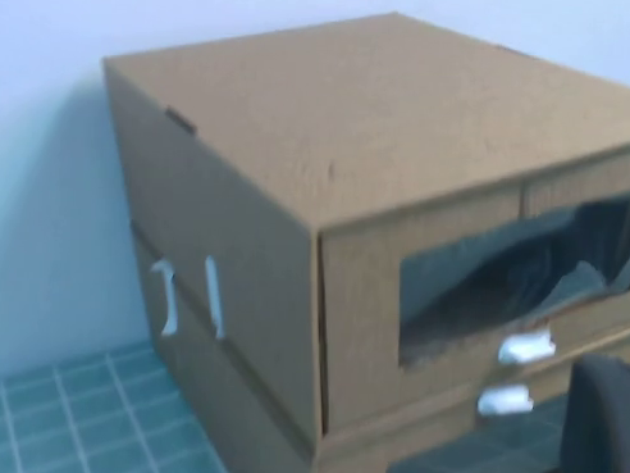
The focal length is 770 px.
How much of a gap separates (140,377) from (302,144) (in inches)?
13.89

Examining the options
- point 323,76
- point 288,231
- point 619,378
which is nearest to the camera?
point 619,378

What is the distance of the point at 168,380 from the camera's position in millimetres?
691

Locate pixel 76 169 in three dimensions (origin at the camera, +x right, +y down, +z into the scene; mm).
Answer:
(-196, -55, 644)

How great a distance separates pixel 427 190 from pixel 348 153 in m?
0.060

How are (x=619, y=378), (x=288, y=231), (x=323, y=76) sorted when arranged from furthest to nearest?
(x=323, y=76) → (x=288, y=231) → (x=619, y=378)

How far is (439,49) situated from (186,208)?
0.239 m

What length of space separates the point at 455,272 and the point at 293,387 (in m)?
0.105

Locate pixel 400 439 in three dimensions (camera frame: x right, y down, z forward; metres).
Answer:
(0.048, 0.114, 0.433)

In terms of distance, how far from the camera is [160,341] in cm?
69.7

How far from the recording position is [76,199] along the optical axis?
25.79 inches

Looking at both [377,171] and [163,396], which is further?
[163,396]

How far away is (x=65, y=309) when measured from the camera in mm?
696

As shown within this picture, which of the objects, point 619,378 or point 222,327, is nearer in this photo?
point 619,378

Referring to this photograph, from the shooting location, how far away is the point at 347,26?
2.222 feet

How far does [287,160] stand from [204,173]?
0.065 m

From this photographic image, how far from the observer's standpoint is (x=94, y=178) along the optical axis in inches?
25.73

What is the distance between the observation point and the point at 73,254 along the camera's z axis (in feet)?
2.217

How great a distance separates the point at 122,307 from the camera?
71.8 centimetres

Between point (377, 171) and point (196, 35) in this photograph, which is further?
point (196, 35)

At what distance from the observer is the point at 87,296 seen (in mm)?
699

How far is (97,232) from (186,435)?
19.0 cm

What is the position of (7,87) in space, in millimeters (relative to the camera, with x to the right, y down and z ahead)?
(-232, -112, 595)
